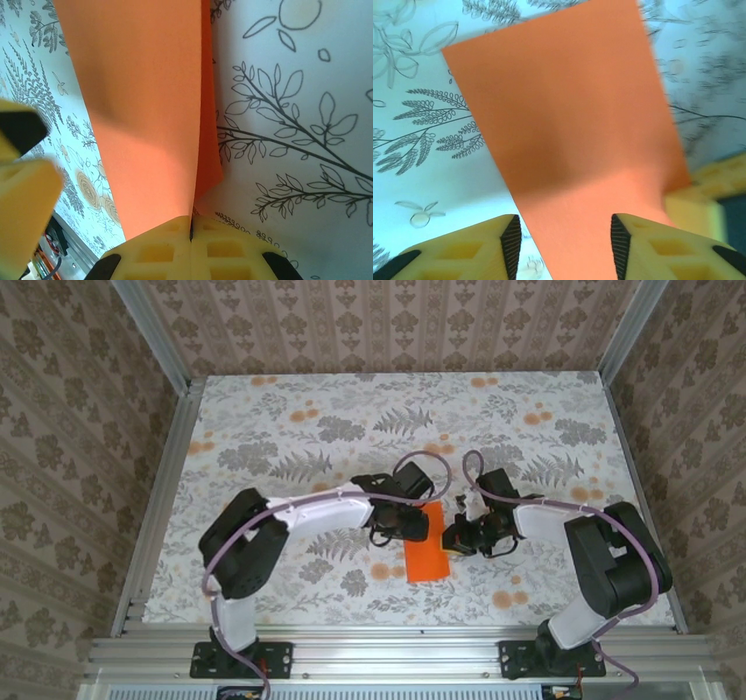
sideways move needed to align with the paper located at 140,117?
Answer: 0.023 metres to the left, more or less.
Distance from the jaw tips to the paper located at 140,117 along the approach axis?
Answer: 0.029 metres in the pointing direction.
